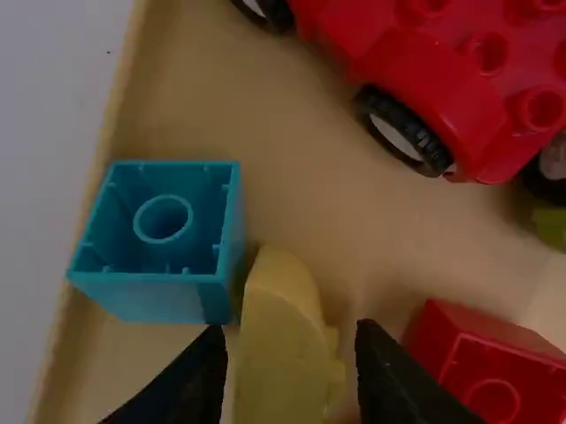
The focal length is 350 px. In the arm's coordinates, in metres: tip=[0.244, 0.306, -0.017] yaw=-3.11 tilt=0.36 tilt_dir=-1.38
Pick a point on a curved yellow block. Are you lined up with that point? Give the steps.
Curved yellow block: at (275, 357)
Where the gripper would land: (292, 340)
Gap right in the image ~ -0.002 m
Gap up in the image ~ 0.006 m (measured parallel to the ground, though from here the point appears below the landing spot)
Image right, in the arm's axes = (cos(yaw), sin(yaw)) = (cos(-3.11), sin(-3.11)) = (-1.000, -0.032)
Image up, in the arm's axes = (-sin(yaw), cos(yaw)) = (0.032, -1.000)
Move = gap right * image right + gap up * image up = -0.002 * (-1.000, -0.032) + 0.006 * (0.032, -1.000) = (0.002, -0.006) m
New position = tip + move = (0.244, 0.306) + (0.002, -0.006) = (0.246, 0.300) m
Distance to move = sqrt(0.002**2 + (-0.006)**2) = 0.006 m
Lined up (within 0.02 m)? 0.006 < 0.02, so yes
